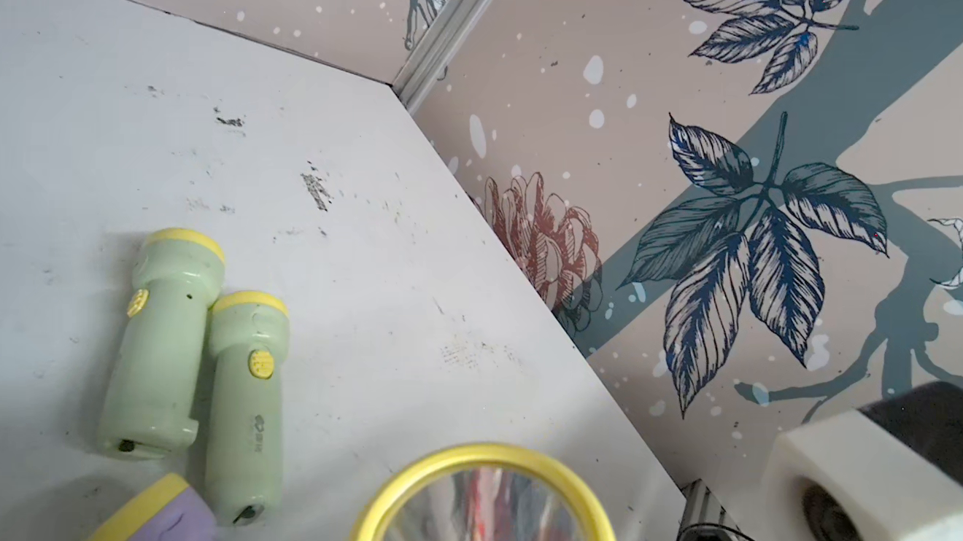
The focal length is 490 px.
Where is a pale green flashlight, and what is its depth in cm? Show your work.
Pixel: (179, 274)
Endpoints: (143, 457), (182, 228)
Size in the image = √((182 - 143)² + (457 - 228)²) = 232 px
Physical size ≈ 12.2 cm
Depth = focal length × physical size / size in the image = 490 × 12.2 / 232 = 25.8 cm
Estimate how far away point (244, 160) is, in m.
0.435
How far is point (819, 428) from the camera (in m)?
0.110
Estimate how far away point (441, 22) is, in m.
0.771
